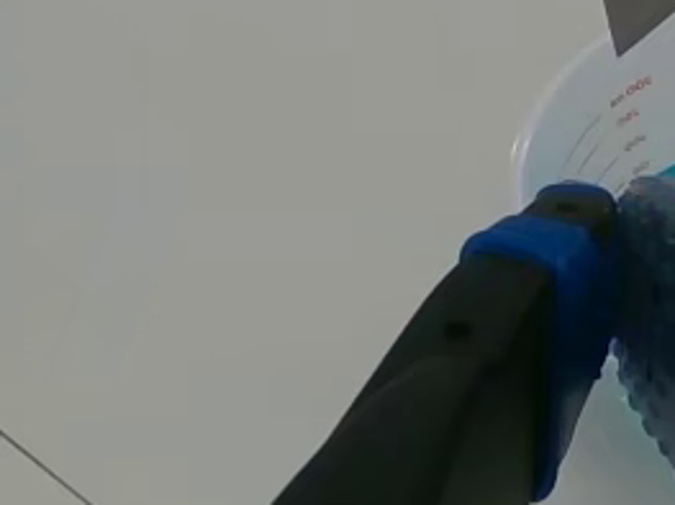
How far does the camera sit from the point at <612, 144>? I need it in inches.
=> The depth is 9.8 in.
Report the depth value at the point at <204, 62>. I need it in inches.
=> The camera is 15.0 in from the point at <204, 62>.
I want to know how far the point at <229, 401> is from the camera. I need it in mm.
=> 315 mm.
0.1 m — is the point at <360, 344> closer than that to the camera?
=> No
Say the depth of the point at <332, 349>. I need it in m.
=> Roughly 0.310 m.
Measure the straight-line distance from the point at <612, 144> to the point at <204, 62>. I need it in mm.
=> It's about 183 mm.
